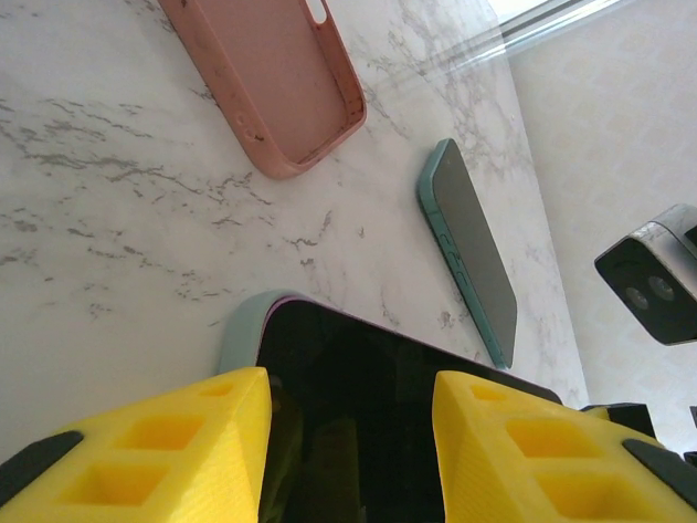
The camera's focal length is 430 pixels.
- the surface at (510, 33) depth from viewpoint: 65 centimeters
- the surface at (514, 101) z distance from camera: 60 centimeters
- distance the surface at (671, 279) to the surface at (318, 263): 12 centimeters
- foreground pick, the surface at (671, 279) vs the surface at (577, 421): the surface at (577, 421)
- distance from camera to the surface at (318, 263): 15 centimeters
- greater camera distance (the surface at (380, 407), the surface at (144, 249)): the surface at (380, 407)
